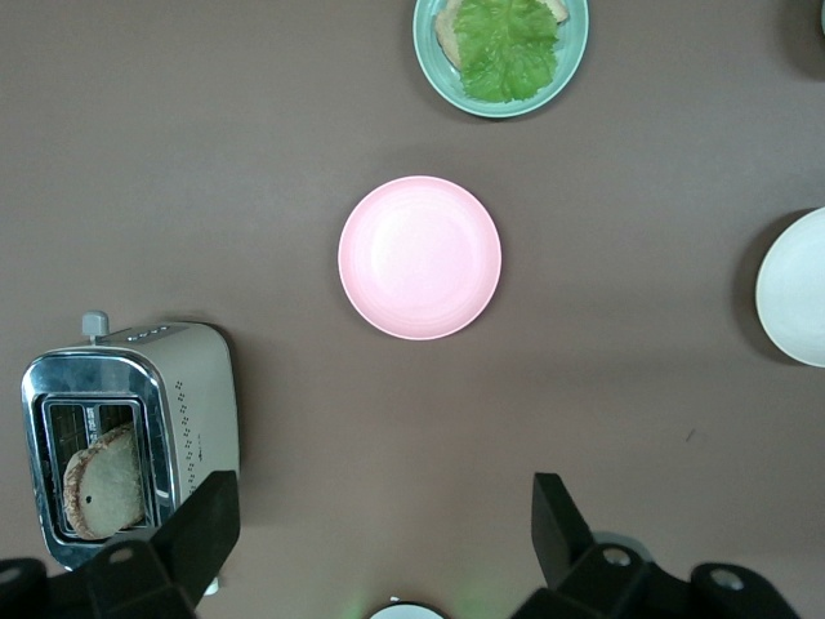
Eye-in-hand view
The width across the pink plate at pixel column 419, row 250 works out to 19.9 centimeters.
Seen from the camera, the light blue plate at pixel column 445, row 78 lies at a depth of 58.8 centimeters.
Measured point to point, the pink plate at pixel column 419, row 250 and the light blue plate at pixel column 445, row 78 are 20.6 centimeters apart.
